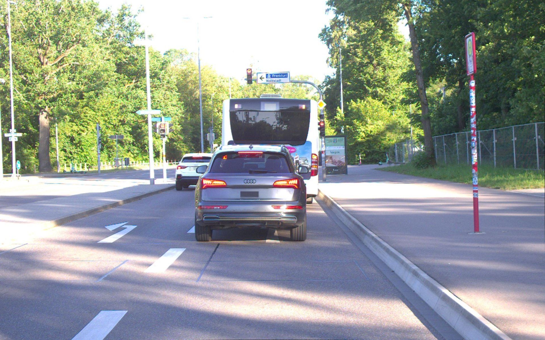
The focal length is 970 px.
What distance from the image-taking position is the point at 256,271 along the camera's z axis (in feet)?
40.6

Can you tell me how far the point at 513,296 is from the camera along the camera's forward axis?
29.6ft

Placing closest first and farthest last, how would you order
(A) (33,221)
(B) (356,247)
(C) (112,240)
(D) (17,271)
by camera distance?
(D) (17,271), (B) (356,247), (C) (112,240), (A) (33,221)

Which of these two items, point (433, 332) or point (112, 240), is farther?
point (112, 240)

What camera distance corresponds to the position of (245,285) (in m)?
11.3

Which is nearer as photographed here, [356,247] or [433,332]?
[433,332]

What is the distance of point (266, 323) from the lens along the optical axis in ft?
28.8

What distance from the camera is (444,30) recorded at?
52.7m

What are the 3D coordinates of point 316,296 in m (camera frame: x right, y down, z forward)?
(0.49, 1.38, 10.37)

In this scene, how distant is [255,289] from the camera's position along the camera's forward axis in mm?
10818

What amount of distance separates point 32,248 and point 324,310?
7366 mm

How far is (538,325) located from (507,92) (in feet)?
139

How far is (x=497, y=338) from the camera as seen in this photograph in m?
7.25

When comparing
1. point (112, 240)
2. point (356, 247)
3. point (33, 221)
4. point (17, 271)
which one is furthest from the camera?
point (33, 221)

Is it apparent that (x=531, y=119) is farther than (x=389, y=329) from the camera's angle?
Yes

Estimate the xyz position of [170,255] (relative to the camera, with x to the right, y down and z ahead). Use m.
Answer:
(-1.49, 1.32, 14.45)

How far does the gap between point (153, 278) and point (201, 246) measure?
4.14 m

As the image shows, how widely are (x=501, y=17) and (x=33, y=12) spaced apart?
40.9m

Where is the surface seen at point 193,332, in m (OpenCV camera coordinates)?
(-0.65, 1.41, 8.27)

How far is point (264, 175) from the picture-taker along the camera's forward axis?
15686 mm

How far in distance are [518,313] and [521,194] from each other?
18.3 meters

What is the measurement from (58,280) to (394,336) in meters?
4.96

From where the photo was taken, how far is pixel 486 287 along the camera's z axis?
9.67 m
